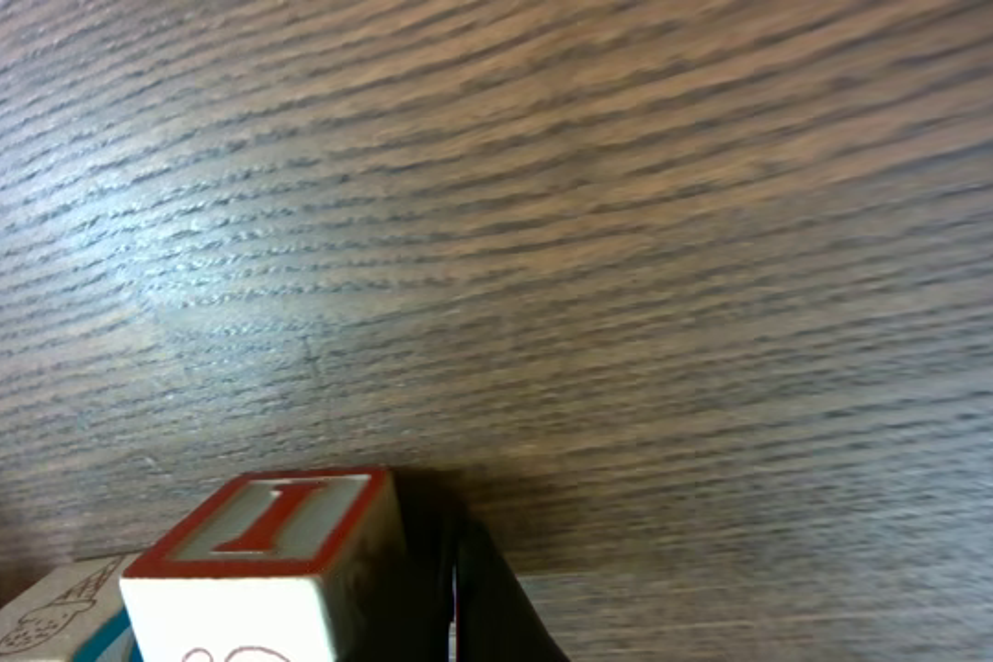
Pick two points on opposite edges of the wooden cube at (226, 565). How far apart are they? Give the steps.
True span ≈ 3.2 cm
Opposite edges: (133, 565), (372, 565)
Span in pixels = 372 − 133 = 239 px
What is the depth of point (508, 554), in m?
0.097
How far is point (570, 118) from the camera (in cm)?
8.0
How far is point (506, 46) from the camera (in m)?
0.079
